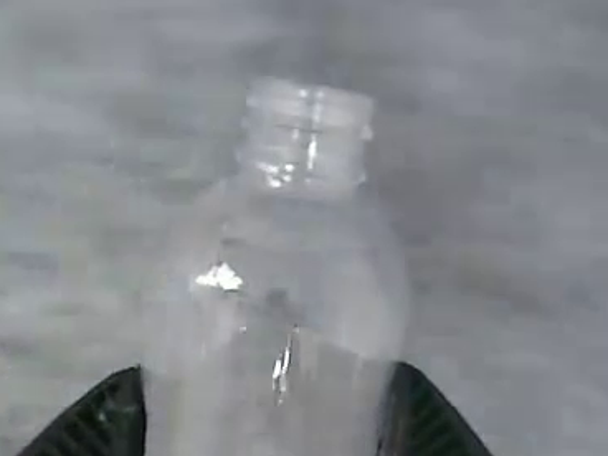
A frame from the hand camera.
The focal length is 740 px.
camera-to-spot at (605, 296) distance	15 cm.
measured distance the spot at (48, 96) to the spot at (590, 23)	10 cm.
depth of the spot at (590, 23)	14 cm.
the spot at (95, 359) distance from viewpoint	15 cm.
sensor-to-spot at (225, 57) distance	14 cm.
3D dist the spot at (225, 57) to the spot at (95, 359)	6 cm.
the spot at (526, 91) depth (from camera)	14 cm.
